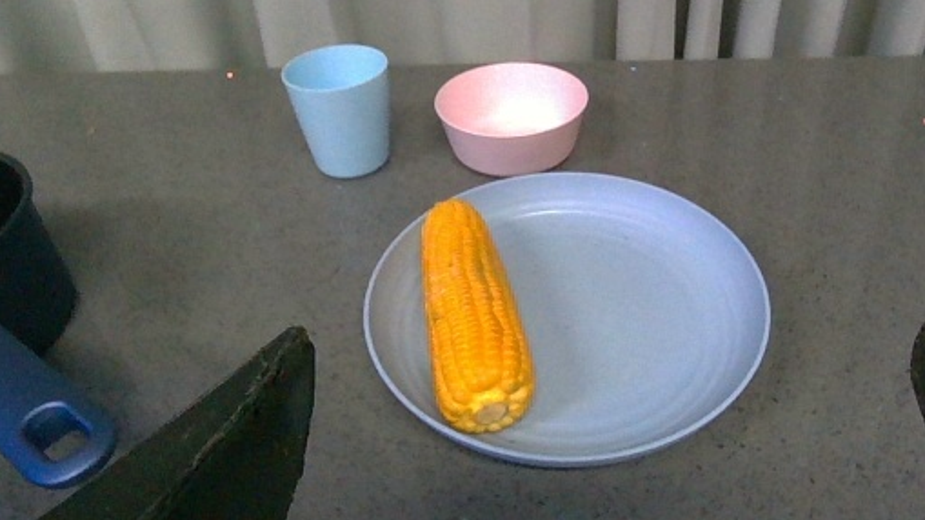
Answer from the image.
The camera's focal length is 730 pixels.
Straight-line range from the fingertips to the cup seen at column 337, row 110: 43.9cm.
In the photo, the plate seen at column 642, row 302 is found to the right of the gripper.
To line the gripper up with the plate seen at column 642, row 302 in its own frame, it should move 4.4cm right and 20.4cm down.
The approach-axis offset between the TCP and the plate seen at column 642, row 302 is 25.5cm.
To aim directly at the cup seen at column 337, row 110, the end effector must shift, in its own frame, down.
